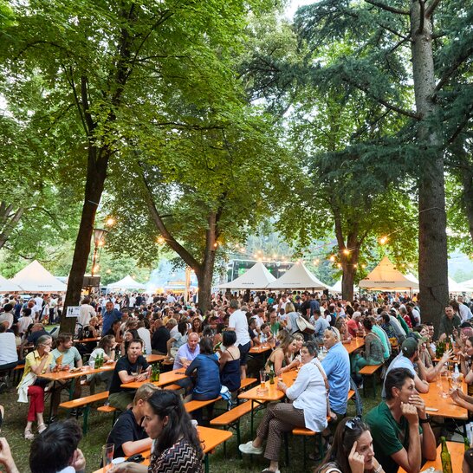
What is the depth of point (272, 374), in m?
5.42
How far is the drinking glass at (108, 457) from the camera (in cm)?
262.5
